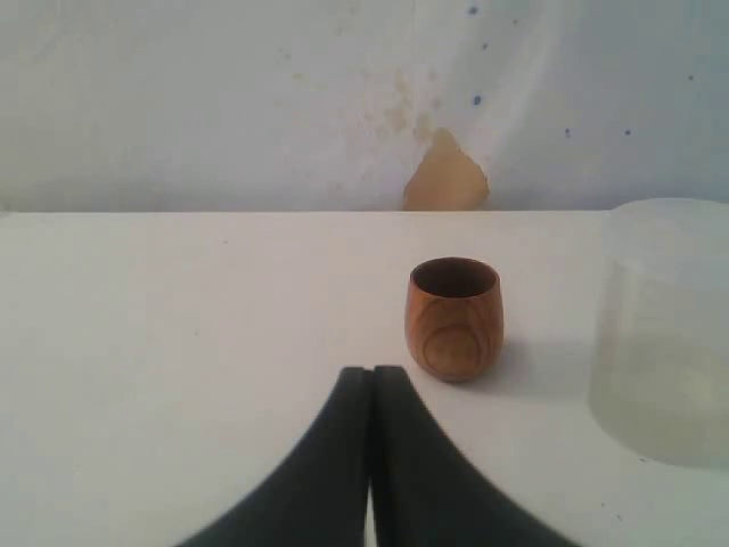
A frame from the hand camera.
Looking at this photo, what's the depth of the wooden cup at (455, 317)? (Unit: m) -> Maybe 0.397 m.
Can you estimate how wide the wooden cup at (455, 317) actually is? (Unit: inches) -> Approximately 2.9 in.
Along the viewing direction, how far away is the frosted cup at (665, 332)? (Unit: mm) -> Somewhere near 320 mm.
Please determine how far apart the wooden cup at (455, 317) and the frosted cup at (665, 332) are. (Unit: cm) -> Roughly 13.1 cm in a straight line.
